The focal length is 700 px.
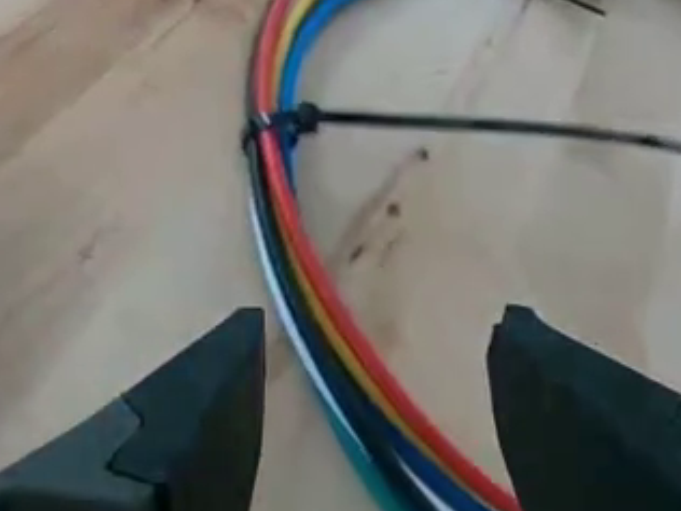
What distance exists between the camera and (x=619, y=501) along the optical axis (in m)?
0.071

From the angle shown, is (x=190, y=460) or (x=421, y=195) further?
(x=421, y=195)

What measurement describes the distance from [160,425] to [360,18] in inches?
8.44

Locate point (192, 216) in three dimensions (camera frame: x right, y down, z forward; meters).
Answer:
(-0.040, -0.010, 0.185)

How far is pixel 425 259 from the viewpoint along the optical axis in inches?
8.14

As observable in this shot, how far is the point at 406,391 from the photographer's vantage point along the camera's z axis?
0.182 metres

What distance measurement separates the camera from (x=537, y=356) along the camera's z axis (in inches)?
3.52

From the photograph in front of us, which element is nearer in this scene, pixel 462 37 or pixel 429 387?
pixel 429 387

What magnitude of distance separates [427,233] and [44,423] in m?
0.119

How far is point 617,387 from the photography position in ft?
0.261

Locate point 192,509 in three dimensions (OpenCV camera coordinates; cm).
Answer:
(-1.4, 2.5, 6.8)

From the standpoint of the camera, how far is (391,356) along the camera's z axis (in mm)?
186

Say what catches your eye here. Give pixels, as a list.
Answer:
- cables (285, 212)

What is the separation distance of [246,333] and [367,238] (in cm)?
11.0

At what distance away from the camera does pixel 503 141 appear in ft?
0.813

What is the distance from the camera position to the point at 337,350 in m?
0.171

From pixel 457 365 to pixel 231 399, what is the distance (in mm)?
120

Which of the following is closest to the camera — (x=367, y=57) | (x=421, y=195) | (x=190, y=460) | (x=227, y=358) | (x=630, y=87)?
(x=190, y=460)
